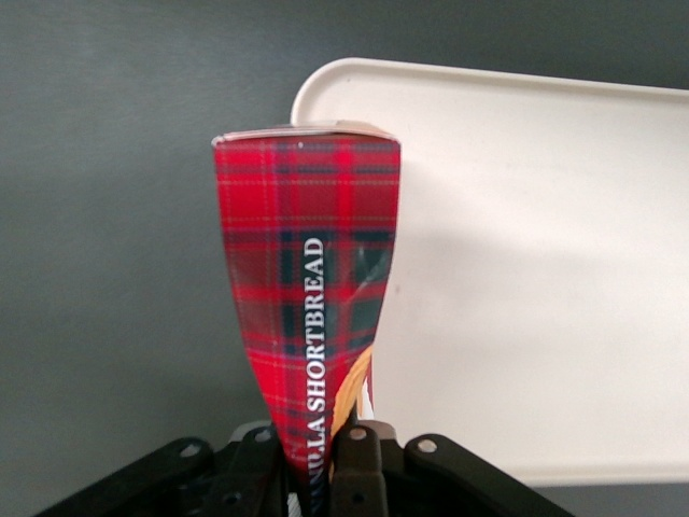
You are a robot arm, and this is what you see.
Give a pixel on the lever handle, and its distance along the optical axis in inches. can't see any lever handle
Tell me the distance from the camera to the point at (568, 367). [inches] 11.3 inches
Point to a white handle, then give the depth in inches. white handle not found
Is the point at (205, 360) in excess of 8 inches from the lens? yes
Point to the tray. (537, 269)
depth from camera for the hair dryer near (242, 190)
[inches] no hair dryer in view
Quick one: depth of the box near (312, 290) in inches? 3.8 inches
